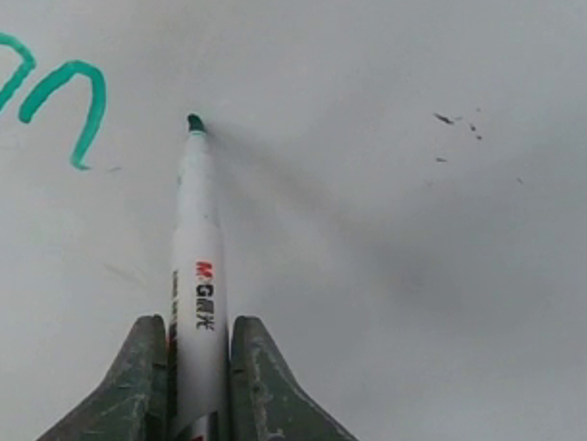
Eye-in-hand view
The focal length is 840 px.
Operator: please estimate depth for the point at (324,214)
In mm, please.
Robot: Close to 184 millimeters.
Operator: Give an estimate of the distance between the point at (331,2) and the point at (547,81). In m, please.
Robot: About 0.042 meters.
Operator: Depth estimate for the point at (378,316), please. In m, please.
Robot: The camera is 0.197 meters from the point at (378,316).
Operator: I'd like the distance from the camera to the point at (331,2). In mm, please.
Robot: About 157 millimeters from the camera.
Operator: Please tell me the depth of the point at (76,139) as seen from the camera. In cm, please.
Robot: About 19.4 centimeters.
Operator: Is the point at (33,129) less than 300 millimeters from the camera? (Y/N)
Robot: Y
